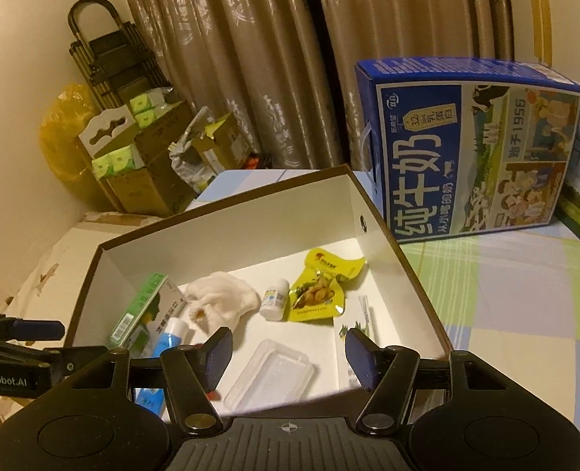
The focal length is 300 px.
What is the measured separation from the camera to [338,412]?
172 mm

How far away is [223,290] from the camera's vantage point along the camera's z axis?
336 millimetres

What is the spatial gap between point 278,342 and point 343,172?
0.690 feet

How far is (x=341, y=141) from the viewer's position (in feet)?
4.919

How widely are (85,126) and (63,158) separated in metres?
0.197

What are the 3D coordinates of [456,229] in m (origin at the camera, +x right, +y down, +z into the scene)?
(0.223, -0.012, 0.365)

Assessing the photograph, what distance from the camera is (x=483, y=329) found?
0.895 ft

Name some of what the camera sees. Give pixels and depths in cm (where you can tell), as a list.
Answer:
- green carton (138, 309): 33.4 cm
- yellow snack pouch (322, 291): 33.4 cm
- checked tablecloth (511, 305): 28.0 cm
- white cloth (225, 295): 33.4 cm
- clear plastic tray (269, 374)
- blue milk carton case (468, 143): 27.9 cm

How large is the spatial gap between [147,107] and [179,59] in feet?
1.847

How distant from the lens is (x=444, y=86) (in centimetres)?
24.2

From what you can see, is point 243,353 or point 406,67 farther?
point 243,353

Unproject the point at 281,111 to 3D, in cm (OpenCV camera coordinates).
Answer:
(-4.4, -67.1, 154.7)

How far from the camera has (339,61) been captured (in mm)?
1178

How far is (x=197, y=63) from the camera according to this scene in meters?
1.460

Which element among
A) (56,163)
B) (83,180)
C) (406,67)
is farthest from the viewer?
(83,180)

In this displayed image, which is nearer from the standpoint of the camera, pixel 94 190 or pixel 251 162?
pixel 251 162

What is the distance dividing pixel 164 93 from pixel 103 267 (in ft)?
3.902

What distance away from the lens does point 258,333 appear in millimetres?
343
